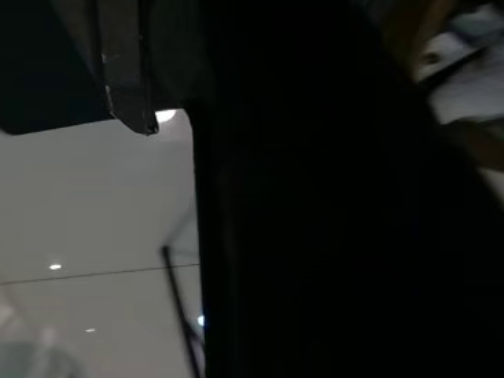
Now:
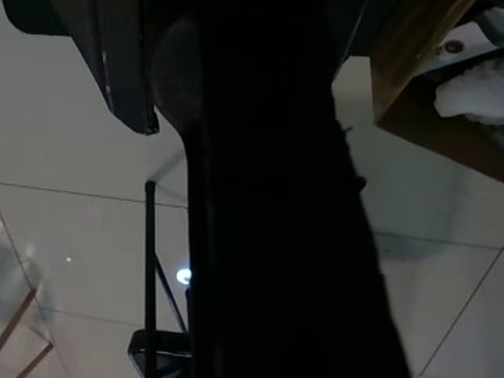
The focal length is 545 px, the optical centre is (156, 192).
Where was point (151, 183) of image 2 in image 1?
[166, 248]
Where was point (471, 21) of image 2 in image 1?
[444, 31]
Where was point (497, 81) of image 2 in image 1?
[483, 81]
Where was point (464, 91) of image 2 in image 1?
[455, 97]
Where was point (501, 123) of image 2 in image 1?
[497, 117]
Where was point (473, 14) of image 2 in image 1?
[442, 25]
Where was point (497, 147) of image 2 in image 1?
[498, 141]
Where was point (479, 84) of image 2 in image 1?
[466, 87]
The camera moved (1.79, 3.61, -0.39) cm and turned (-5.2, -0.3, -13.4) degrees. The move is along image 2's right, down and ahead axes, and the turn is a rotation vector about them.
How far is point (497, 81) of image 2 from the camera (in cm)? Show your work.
Same point in image 1: (483, 81)
Lens distortion: small
With the camera's turn undone = (483, 81) rotated by (5.2, 0.3, 13.4) degrees = (515, 110)
Shift in y = 110 − 81 = 29 px
Pixels from centre = 110 − 192 = -82 px
Depth = (focal length × move down − pixels from centre × move ahead) / shift = (545 × 3.61 − (-82) × (-0.39)) / 29 = (1967.45 − 31.98) / 29 = 1935.47 / 29 = 66.7 cm
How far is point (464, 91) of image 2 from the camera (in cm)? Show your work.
Same point in image 1: (455, 97)
Lens distortion: small
With the camera's turn undone = (455, 97) rotated by (5.2, 0.3, 13.4) degrees = (483, 119)
Shift in y = 119 − 91 = 28 px
Pixels from centre = 119 − 192 = -73 px
Depth = (focal length × move down − pixels from centre × move ahead) / shift = (545 × 3.61 − (-73) × (-0.39)) / 28 = (1967.45 − 28.47) / 28 = 1938.98 / 28 = 69.2 cm
